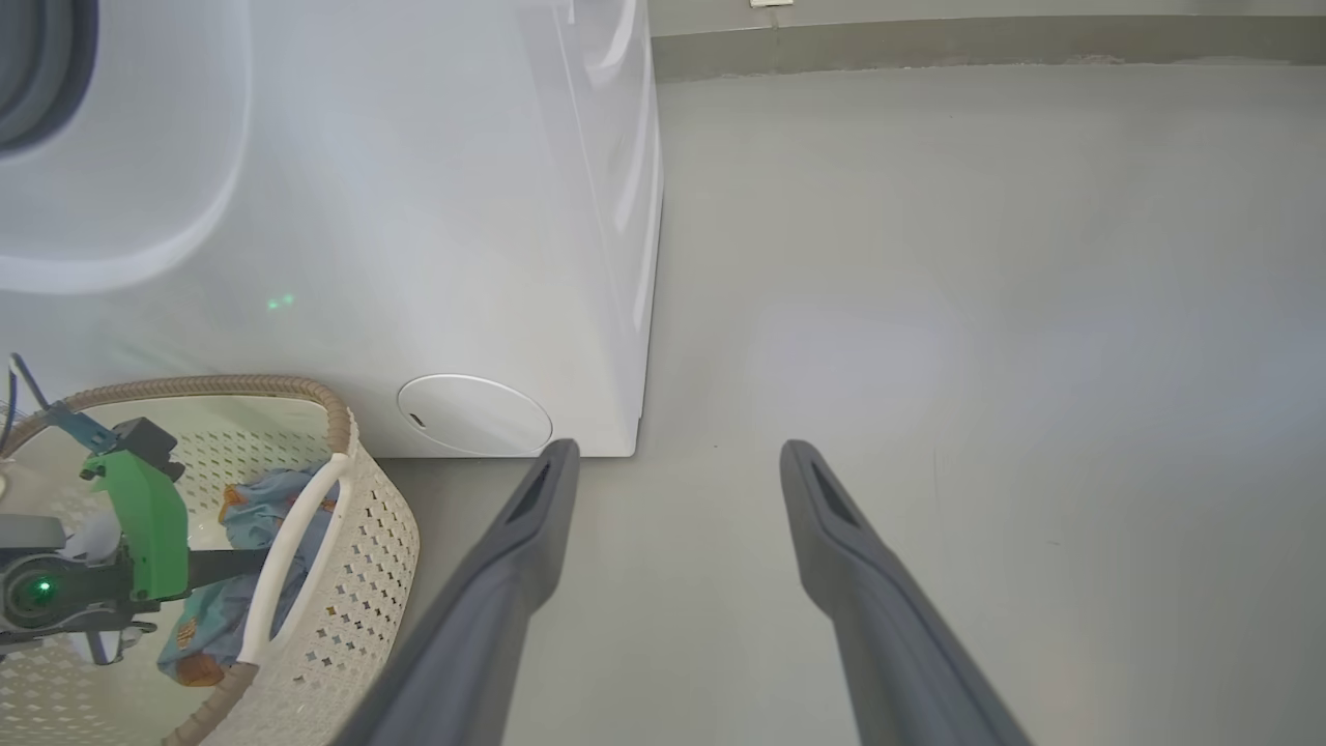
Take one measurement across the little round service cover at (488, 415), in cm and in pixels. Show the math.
Real size ≈ 10.0 cm
Endpoints: (405, 415), (548, 415)
Size in pixels = 548 − 405 = 143 px
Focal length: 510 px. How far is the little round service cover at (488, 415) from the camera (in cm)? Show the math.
Depth = focal length × real size ÷ size in pixels = 510 × 10.0 ÷ 143 = 35.7 cm
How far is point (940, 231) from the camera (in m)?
0.528
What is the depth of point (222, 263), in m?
0.243
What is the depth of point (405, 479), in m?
0.405
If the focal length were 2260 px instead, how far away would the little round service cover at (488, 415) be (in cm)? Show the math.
Depth = focal length × real size ÷ size in pixels = 2260 × 10.0 ÷ 143 = 158.0 cm
